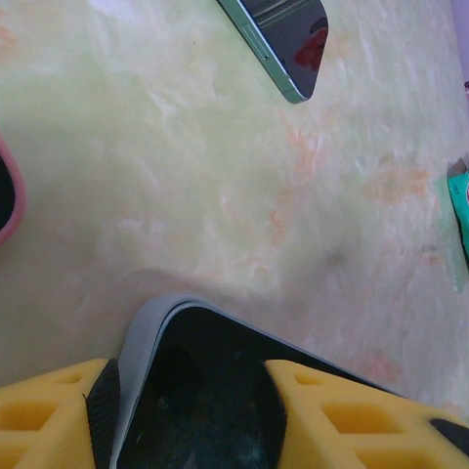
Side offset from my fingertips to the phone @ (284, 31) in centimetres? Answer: right by 4.3 centimeters
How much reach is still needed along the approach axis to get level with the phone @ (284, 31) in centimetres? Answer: 13.2 centimeters
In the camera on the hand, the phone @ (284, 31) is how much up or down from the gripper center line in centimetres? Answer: up by 6.8 centimeters
